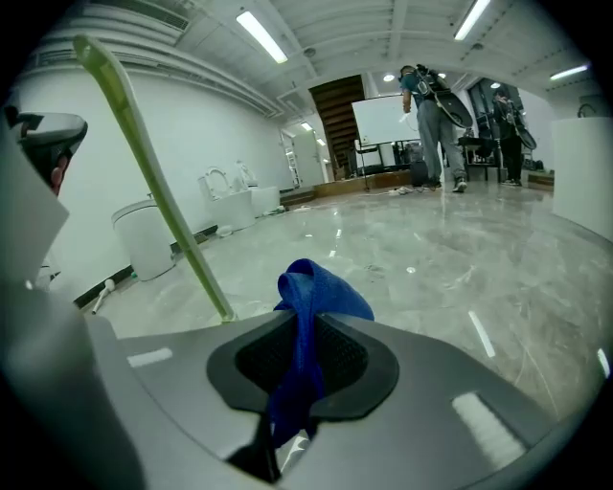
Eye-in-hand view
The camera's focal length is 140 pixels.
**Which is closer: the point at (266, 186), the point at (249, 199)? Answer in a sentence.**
That would be the point at (249, 199).

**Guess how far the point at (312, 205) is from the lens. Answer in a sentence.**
It's roughly 1.97 metres from the lens.

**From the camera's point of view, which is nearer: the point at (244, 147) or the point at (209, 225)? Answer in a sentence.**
Pretty sure it's the point at (209, 225).

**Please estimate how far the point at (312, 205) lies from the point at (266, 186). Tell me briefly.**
About 1.67 metres apart.

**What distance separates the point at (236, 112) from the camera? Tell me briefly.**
Roughly 2.14 metres.

